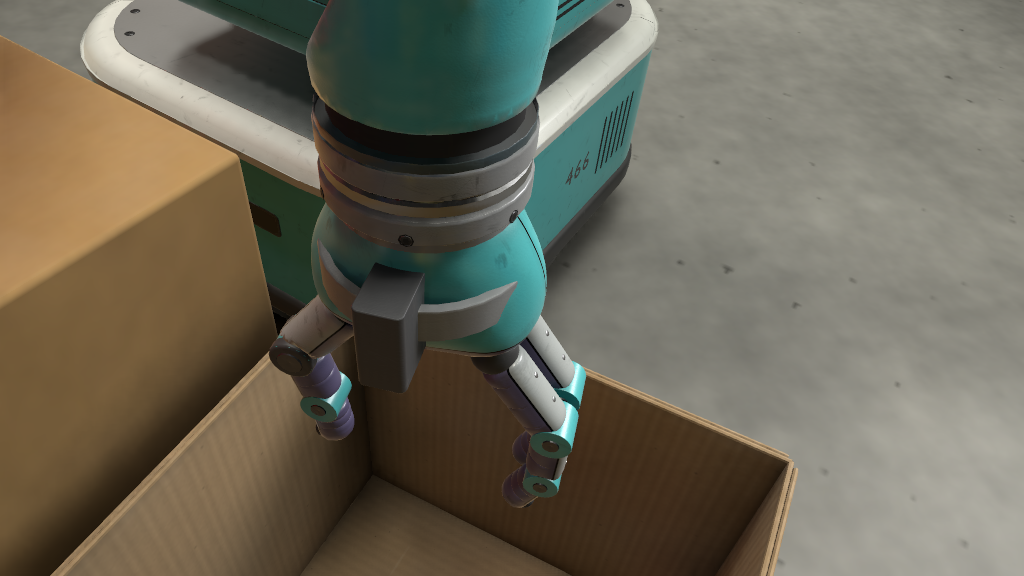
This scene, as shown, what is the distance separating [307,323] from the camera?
25.8 cm

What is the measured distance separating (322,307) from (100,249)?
5.92 inches

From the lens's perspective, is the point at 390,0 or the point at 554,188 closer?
the point at 390,0

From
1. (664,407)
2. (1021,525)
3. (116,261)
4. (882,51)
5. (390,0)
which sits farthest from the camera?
(882,51)

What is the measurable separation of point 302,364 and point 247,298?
0.621 feet

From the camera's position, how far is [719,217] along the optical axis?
919mm

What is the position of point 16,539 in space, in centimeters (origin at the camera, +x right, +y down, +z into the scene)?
(-24.5, 12.4, 36.8)

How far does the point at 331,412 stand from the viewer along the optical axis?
0.957 feet

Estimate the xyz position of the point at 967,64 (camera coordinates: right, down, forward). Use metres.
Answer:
(0.775, -0.380, 1.267)

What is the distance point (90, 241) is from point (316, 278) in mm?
165

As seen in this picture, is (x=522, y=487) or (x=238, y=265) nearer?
(x=522, y=487)

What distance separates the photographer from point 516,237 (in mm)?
212

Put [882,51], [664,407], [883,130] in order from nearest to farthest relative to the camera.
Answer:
[664,407] → [883,130] → [882,51]

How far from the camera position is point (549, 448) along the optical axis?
0.258 m

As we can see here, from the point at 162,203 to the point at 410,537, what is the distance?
34.8 cm

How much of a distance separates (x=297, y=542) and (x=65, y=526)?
176mm

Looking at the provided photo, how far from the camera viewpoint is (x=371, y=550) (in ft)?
1.916

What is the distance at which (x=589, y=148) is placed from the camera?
70.8cm

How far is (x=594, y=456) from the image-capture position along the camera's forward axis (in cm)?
46.7

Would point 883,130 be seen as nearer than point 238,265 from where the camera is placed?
No

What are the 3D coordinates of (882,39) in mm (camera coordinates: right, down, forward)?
(651, -436, 1308)

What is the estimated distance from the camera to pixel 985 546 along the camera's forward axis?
0.634m

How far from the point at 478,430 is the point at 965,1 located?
1.470m
